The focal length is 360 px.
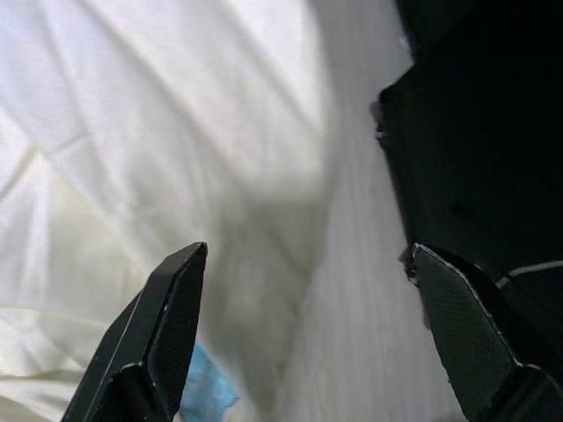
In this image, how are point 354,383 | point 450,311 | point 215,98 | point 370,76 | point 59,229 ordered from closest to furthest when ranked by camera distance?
point 450,311
point 59,229
point 215,98
point 354,383
point 370,76

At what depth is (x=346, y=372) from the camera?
0.689 meters

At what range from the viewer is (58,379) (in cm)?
13.3

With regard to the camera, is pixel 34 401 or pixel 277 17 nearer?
pixel 34 401

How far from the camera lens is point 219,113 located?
0.163m

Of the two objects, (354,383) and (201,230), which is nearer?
(201,230)

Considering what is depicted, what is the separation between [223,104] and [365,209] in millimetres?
660

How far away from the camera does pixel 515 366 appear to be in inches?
2.52

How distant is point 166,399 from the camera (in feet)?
0.236

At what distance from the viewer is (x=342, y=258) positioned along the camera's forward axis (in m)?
0.738

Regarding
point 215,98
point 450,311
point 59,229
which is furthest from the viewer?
point 215,98

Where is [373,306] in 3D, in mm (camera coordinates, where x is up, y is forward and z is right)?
(-214, 738, 188)

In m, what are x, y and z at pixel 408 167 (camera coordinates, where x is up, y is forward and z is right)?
(0.075, 0.763, 0.269)

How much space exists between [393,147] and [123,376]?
31.29 inches

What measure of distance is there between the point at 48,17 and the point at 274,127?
3.83 inches

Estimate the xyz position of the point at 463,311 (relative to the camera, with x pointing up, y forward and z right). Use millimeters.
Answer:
(-25, 82, 42)

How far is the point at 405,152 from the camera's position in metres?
0.764

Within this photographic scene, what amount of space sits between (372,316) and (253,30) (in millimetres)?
668

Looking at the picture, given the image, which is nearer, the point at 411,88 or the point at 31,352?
the point at 31,352

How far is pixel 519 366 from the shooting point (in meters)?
0.064

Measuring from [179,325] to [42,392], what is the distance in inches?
3.57

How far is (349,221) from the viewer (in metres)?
0.769
